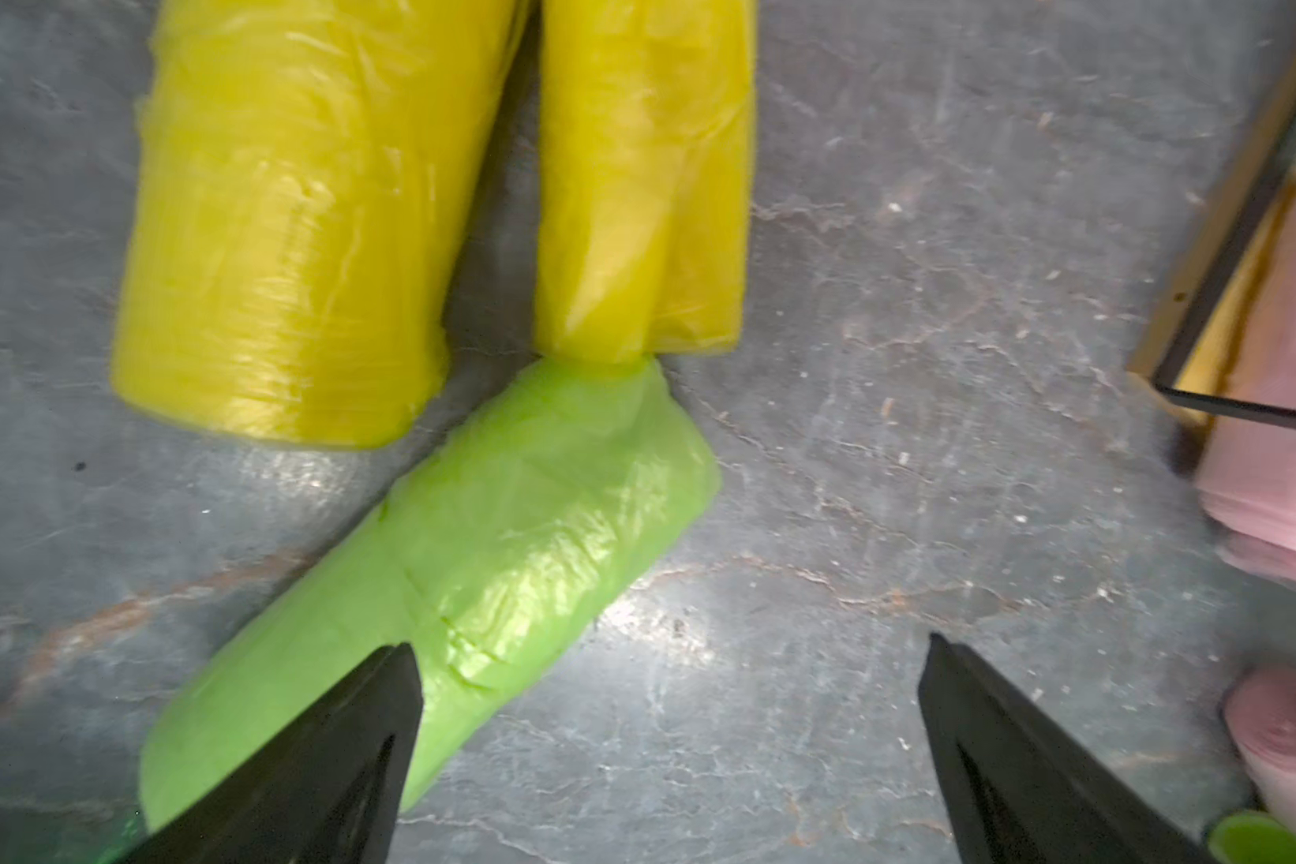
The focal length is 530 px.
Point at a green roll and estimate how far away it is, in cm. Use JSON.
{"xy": [515, 532], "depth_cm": 11.4}
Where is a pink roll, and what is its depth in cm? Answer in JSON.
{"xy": [1267, 703], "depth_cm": 28.5}
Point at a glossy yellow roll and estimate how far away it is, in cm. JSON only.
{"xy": [336, 35], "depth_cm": 9.2}
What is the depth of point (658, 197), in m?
0.111
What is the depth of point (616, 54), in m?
0.107
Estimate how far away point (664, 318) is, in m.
0.116
